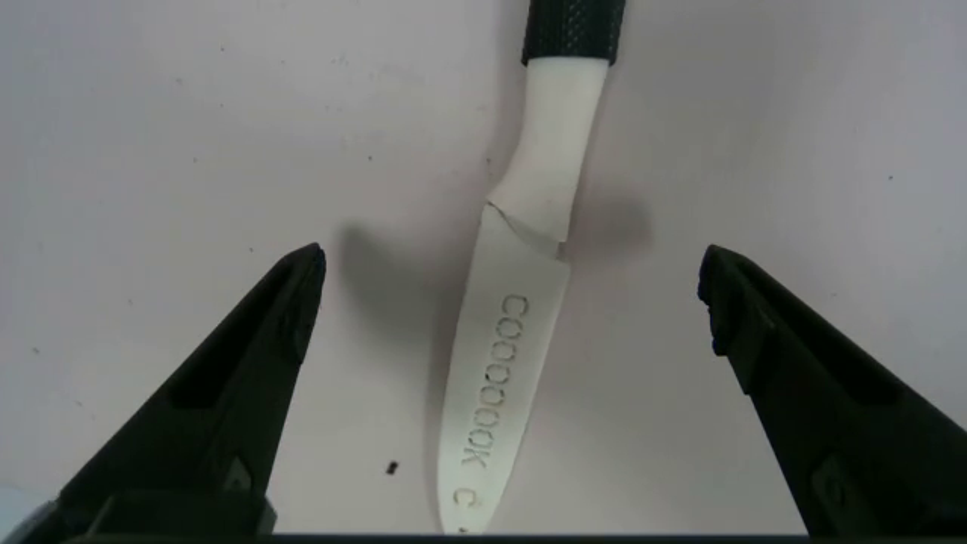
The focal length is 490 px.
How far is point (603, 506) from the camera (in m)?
0.174
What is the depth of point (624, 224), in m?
0.143
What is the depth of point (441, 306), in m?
0.150
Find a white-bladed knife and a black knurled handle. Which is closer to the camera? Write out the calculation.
White-bladed knife: pixel (514, 302), depth ≈ 14.6 cm
Black knurled handle: pixel (573, 30), depth ≈ 11.7 cm
Compare the depths: 11.7 < 14.6
Closer: black knurled handle
